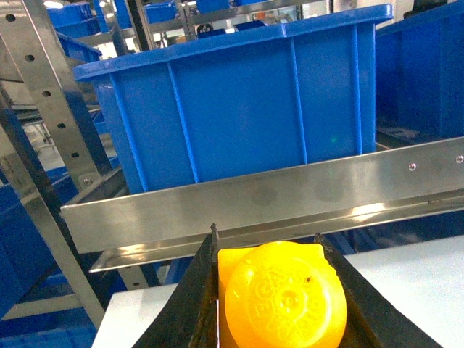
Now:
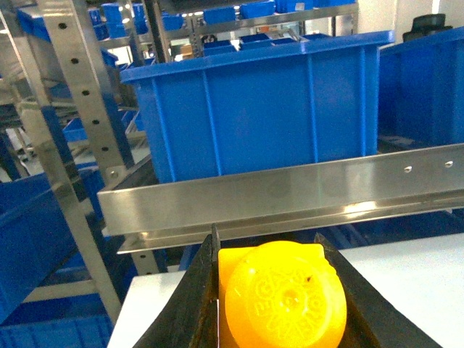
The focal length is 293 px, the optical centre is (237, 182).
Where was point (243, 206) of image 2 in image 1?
[226, 216]
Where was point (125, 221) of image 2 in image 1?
[95, 237]
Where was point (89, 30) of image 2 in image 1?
[45, 22]
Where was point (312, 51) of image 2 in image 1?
[294, 34]
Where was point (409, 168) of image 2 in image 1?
[414, 166]
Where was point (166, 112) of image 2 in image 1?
[130, 113]
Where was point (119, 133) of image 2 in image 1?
[91, 136]
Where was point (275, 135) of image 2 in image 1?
[258, 134]
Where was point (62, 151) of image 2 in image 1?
[28, 159]
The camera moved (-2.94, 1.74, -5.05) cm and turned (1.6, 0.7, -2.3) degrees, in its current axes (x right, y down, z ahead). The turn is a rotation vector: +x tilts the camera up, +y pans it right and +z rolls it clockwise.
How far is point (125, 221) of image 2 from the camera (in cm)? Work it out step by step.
Same point in image 1: (95, 237)
Lens distortion: small
Without the rotation = (95, 237) rotated by (-1.6, -0.7, 2.3) degrees = (87, 240)
Shift in x = 87 − 125 = -38 px
Pixels from centre = 87 − 237 = -150 px
Depth = (focal length × move right − pixels from centre × move ahead) ÷ shift = (293 × (-2.94) − (-150) × (-5.05)) ÷ (-38) = (-861.42 − 757.5) ÷ (-38) = -1618.92 ÷ (-38) = 42.6 cm
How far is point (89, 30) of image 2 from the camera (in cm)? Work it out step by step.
Same point in image 1: (45, 22)
Lens distortion: small
Without the rotation = (45, 22) rotated by (-1.6, -0.7, 2.3) degrees = (49, 24)
Shift in x = 49 − 89 = -40 px
Pixels from centre = 49 − 237 = -188 px
Depth = (focal length × move right − pixels from centre × move ahead) ÷ shift = (293 × (-2.94) − (-188) × (-5.05)) ÷ (-40) = (-861.42 − 949.4) ÷ (-40) = -1810.82 ÷ (-40) = 45.3 cm
